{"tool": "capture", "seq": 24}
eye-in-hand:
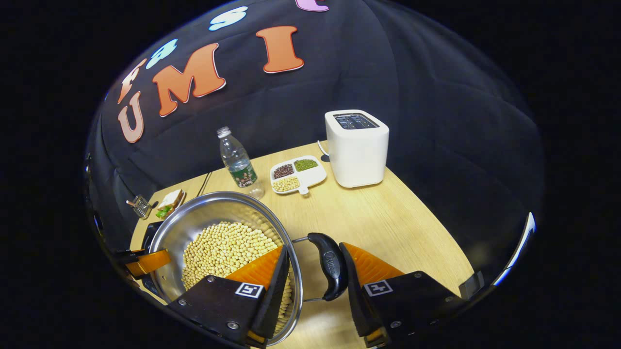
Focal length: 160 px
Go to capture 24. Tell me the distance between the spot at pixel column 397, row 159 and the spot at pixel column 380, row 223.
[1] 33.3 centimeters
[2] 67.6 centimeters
[2]
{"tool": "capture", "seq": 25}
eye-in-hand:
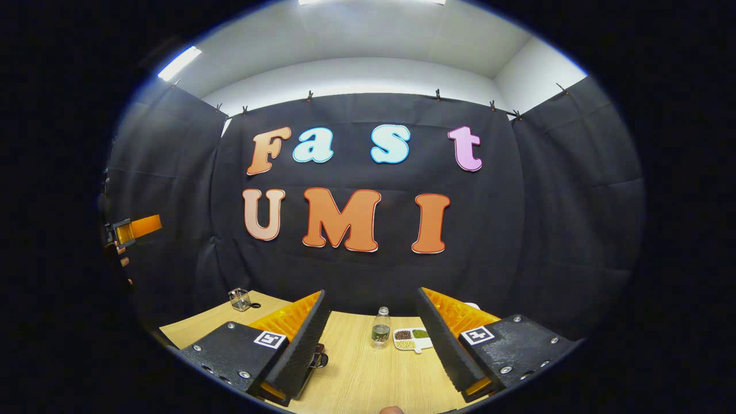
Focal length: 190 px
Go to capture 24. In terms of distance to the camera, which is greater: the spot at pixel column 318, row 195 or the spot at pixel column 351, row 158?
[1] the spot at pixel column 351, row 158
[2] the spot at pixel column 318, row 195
[2]
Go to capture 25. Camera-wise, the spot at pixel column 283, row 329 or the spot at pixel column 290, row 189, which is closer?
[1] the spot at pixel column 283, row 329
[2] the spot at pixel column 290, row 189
[1]
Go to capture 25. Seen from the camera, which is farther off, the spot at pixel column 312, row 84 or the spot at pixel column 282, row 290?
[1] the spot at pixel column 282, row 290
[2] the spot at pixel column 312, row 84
[2]
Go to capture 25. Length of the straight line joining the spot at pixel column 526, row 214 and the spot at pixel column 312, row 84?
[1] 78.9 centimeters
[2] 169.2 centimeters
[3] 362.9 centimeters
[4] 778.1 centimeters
[2]
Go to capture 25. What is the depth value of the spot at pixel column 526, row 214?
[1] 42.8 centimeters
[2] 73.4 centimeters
[2]
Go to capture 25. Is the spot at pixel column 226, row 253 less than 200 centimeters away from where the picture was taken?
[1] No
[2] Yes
[2]
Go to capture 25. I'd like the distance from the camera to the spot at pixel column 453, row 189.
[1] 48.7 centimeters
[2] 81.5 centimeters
[2]
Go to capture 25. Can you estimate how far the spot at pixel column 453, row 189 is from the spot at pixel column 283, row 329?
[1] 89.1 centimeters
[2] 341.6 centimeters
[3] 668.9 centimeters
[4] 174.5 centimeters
[1]
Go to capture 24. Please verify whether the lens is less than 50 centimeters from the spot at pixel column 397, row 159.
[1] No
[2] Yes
[1]
